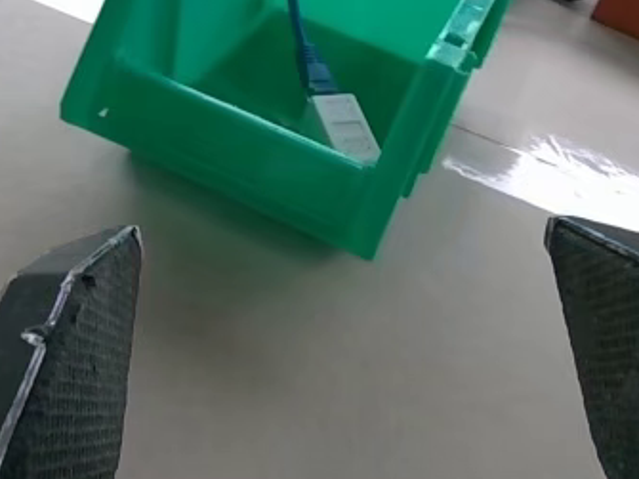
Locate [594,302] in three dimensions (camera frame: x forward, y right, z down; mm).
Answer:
(93, 33, 7)

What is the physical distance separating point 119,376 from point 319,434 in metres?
0.14

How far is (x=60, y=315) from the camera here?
72 mm

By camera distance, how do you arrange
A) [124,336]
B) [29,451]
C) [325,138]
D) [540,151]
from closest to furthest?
[29,451], [124,336], [325,138], [540,151]

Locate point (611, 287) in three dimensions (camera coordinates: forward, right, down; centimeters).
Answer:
(8.8, 3.3, 0.5)

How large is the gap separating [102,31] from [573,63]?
0.944 feet

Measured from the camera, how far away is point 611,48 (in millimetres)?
453

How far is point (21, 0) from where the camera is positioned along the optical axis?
34.8 cm

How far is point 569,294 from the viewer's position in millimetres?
102

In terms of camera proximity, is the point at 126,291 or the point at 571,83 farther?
the point at 571,83

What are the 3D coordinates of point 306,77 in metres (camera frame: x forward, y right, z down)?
(0.303, -0.006, -0.066)

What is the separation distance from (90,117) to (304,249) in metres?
0.09

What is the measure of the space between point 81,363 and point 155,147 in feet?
0.62

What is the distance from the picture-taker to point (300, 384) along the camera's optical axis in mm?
235

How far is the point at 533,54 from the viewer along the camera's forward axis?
430 mm

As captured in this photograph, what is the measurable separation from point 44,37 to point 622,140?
283 mm

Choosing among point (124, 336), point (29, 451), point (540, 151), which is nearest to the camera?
point (29, 451)

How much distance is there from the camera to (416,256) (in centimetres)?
28.5

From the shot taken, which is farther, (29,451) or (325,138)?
(325,138)

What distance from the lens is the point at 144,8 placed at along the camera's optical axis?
253 millimetres

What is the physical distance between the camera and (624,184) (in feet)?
1.16

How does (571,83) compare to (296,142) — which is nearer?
(296,142)

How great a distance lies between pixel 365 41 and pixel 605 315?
29.6cm
